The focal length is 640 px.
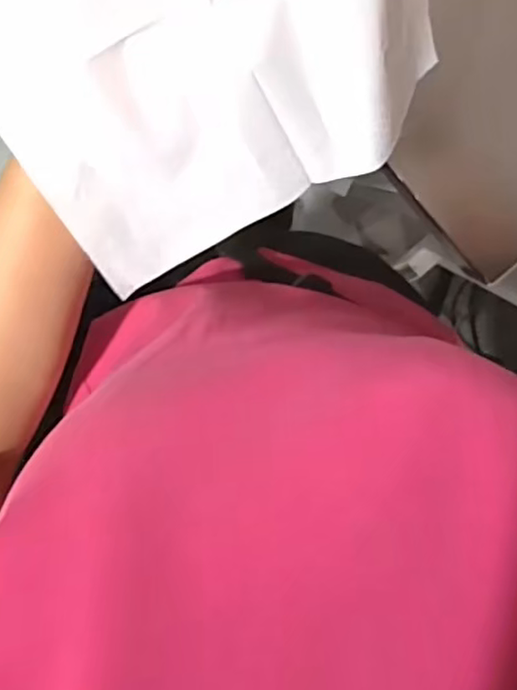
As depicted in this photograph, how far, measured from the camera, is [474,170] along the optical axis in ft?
1.981

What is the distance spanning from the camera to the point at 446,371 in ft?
0.819

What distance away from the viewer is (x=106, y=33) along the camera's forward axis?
0.242m

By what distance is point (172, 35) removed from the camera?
0.251 metres

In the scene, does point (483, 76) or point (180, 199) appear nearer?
point (180, 199)

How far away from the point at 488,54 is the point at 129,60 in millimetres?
420

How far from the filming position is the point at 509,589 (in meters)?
0.205

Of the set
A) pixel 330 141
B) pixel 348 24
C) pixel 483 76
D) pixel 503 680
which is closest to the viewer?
pixel 503 680

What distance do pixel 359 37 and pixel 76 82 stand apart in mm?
124

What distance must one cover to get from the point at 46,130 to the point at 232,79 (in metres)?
0.087

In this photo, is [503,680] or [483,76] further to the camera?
[483,76]

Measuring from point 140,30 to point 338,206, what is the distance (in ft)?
3.606

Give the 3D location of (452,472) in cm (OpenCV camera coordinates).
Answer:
(6.1, 3.6, 22.5)

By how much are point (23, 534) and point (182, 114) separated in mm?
174

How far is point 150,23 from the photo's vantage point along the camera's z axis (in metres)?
0.245

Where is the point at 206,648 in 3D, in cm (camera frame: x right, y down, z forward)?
(-1.4, 7.3, 19.4)

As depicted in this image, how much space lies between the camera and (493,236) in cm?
60.2

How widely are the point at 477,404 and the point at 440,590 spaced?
6.1 cm

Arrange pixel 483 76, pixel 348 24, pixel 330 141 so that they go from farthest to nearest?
pixel 483 76
pixel 330 141
pixel 348 24

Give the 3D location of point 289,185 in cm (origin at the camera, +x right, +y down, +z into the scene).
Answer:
(1.6, -8.2, 31.3)

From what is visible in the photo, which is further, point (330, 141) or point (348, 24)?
point (330, 141)

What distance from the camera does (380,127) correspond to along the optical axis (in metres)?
0.289

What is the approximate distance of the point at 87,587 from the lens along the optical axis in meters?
0.203
